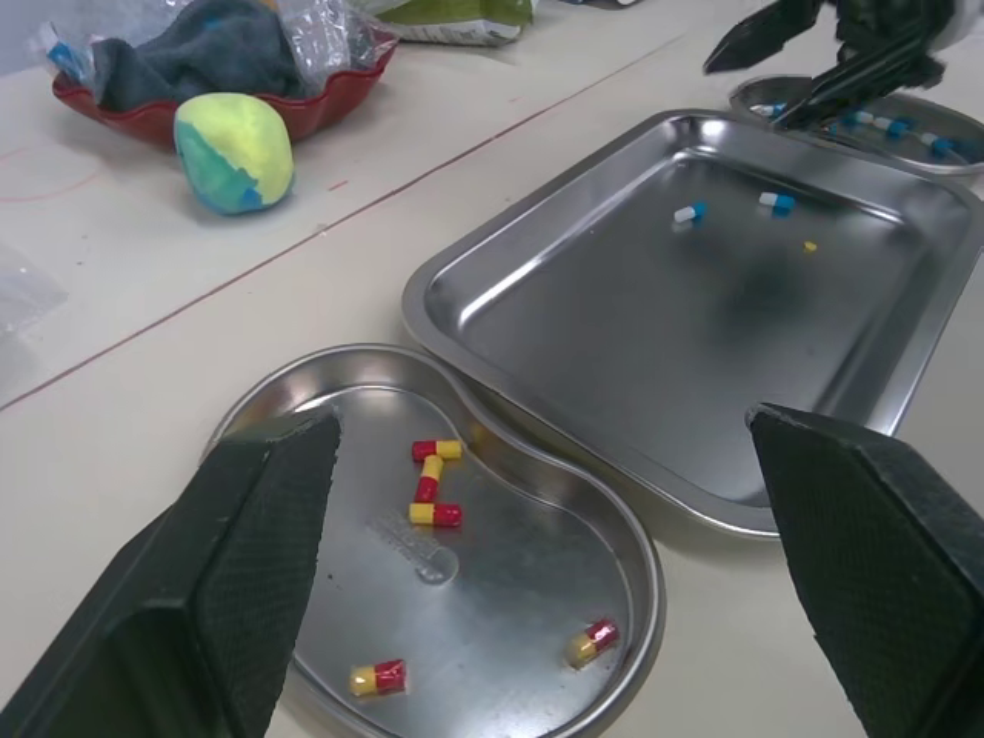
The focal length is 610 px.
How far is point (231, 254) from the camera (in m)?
0.339
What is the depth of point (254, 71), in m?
0.392
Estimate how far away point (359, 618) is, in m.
0.201
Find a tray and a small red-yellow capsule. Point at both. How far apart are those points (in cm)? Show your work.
Tray: at (634, 329), depth ≈ 29.9 cm
Small red-yellow capsule: at (592, 641), depth ≈ 18.9 cm
Gap in the image plane ≈ 11.3 cm
Depth gap = 29.9 − 18.9 = 11.0 cm
Straight-line distance = √(gap in the image plane² + depth gap²) = √(11.3² + 11.0²) = 15.8 cm
